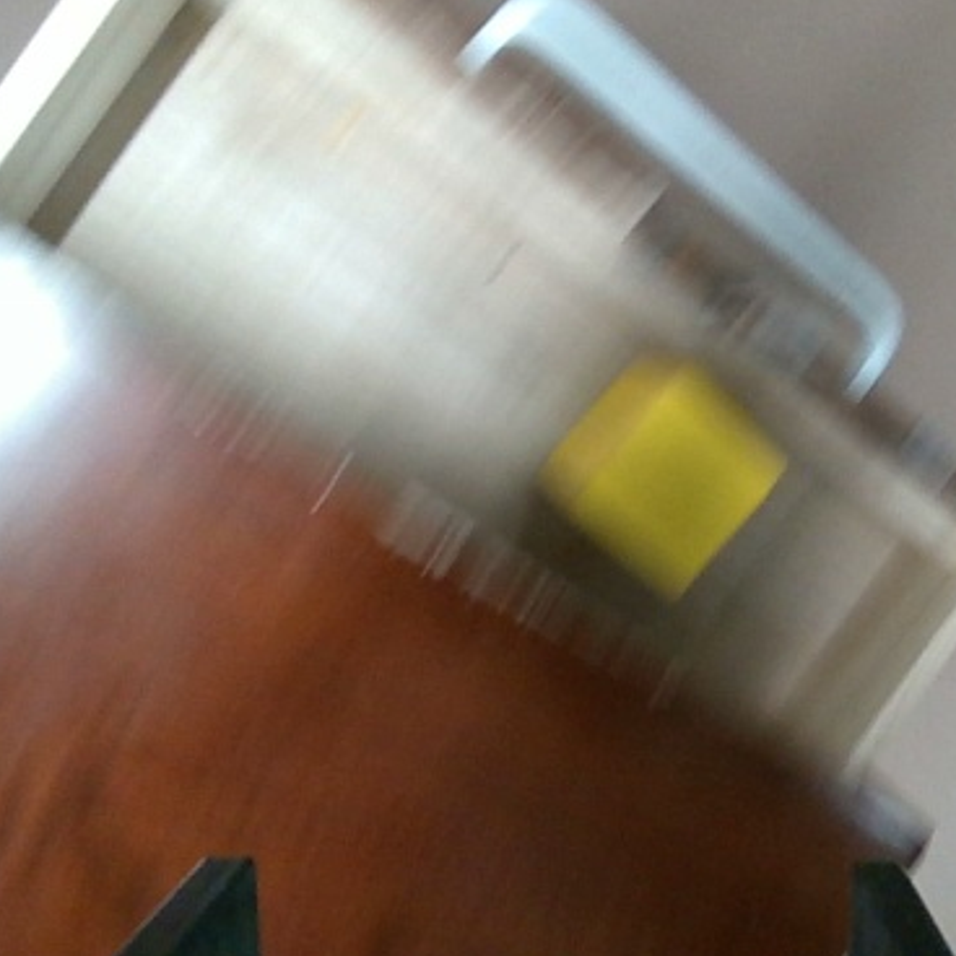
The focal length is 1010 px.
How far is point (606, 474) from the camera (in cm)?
32.3
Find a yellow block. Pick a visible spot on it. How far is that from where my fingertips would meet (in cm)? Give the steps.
Where the fingertips would meet: pixel (555, 885), depth ≈ 16.4 cm
Yellow block: pixel (666, 468), depth ≈ 32.6 cm
Ahead = object depth - fingertip depth = 32.6 - 16.4 = 16.2 cm
Right of the fingertips ≈ 2.6 cm
Down from the fingertips ≈ -7.4 cm
Straight-line distance = √(ahead² + right² + down²) = √(16.2² + 2.6² + (-7.4)²) = 18.0 cm
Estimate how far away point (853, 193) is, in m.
0.483
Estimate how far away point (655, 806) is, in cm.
29.0
